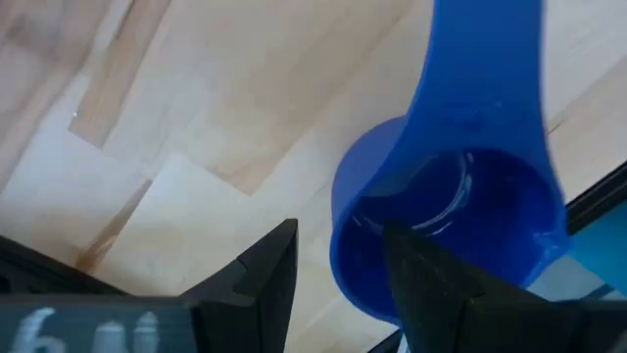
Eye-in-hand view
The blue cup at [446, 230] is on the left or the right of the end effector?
right
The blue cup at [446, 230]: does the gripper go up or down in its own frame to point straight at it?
down
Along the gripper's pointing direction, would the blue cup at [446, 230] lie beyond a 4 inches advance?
nope
